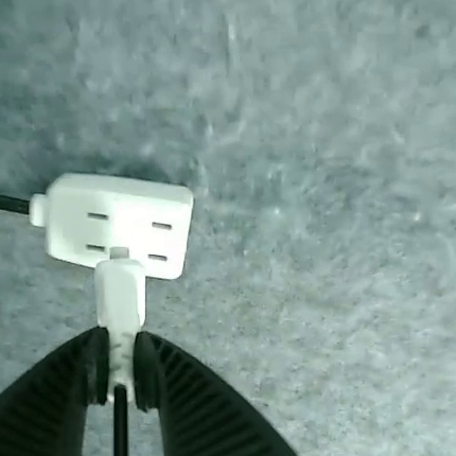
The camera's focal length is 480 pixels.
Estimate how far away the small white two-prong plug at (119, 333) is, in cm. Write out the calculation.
True span ≈ 4.0 cm
Edge pixels: (119, 247), (119, 384)
Span in the image = 384 - 247 = 137 px
Distance = focal length · true span / span in the image = 480 · 4.0 / 137 = 14.0 cm
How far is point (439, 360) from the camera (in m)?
0.20
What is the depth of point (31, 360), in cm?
20.3
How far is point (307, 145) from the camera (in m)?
0.17
